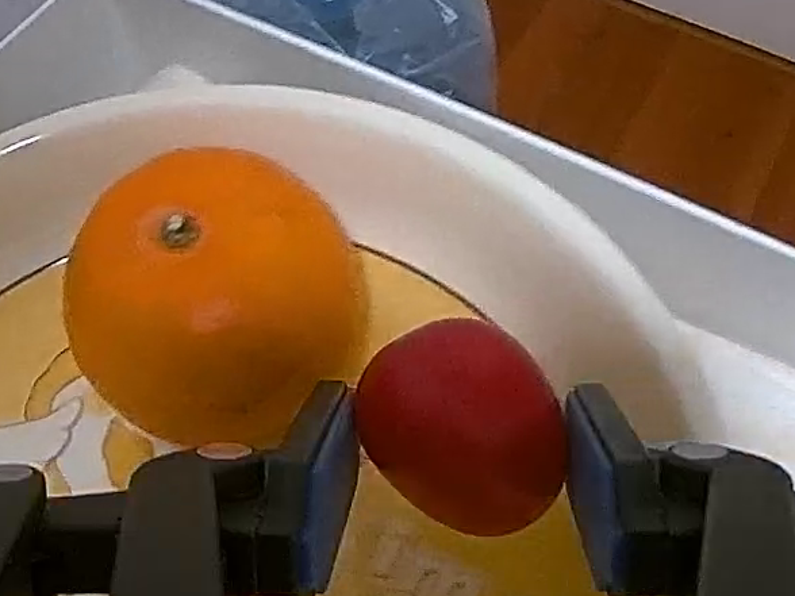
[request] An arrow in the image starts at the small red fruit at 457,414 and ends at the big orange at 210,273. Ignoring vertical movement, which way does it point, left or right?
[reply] Left.
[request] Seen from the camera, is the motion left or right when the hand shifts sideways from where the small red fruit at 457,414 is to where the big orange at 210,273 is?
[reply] Left.
